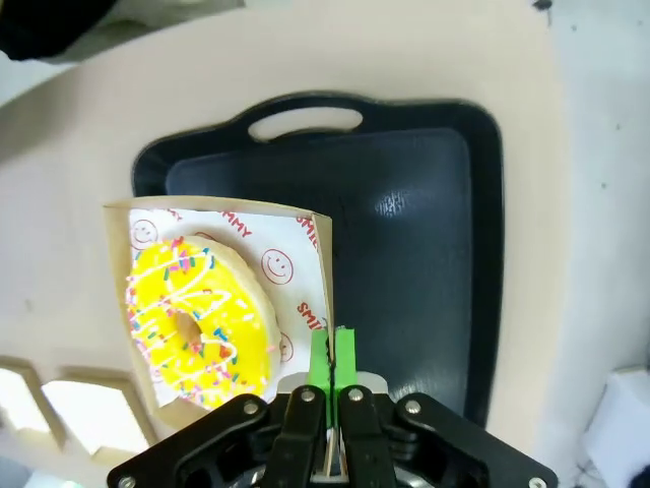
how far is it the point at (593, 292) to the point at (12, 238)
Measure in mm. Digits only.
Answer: 1627
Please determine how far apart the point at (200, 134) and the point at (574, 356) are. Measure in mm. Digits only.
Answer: 1588
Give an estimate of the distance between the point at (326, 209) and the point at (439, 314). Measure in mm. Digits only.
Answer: 132
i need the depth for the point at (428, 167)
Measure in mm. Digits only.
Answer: 274
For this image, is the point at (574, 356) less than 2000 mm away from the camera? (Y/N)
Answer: Y
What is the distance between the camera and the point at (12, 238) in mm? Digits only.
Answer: 316
